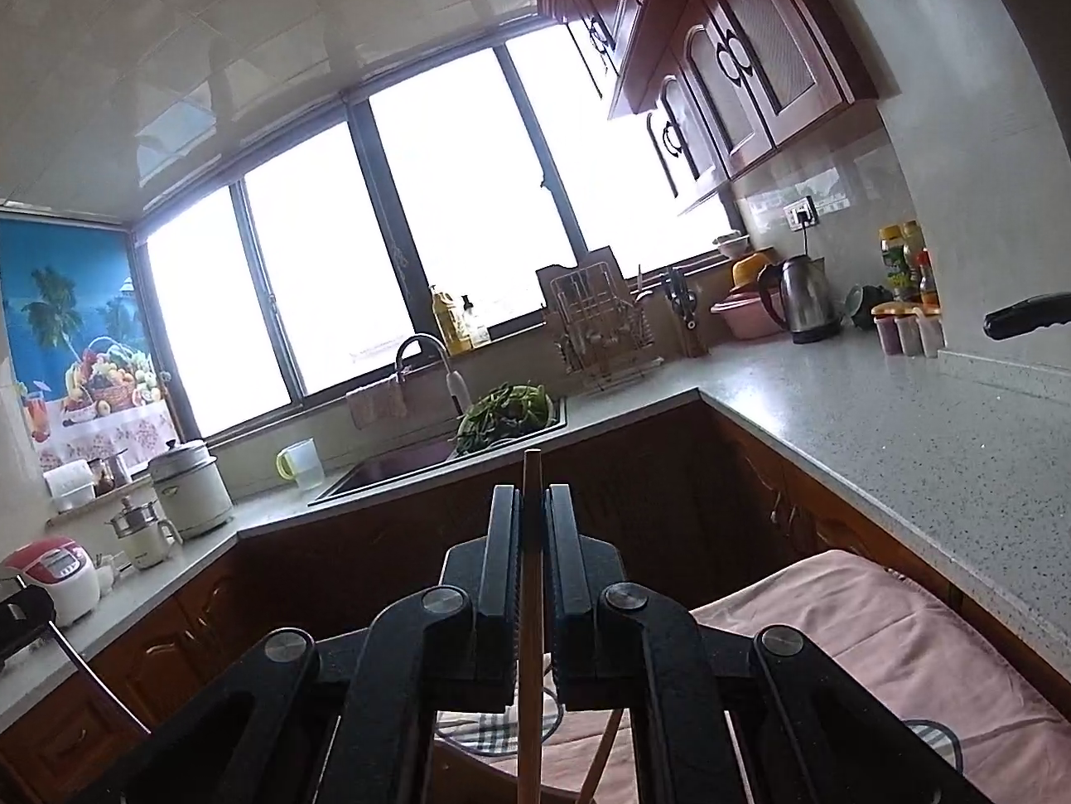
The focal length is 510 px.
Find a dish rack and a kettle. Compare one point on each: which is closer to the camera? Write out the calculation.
Dish rack: at (599, 327), depth ≈ 158.7 cm
Kettle: at (806, 297), depth ≈ 118.3 cm
Depths: 118.3 < 158.7
Answer: kettle
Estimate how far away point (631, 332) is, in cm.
159.0
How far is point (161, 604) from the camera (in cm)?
95.7
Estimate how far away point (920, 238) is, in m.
0.804
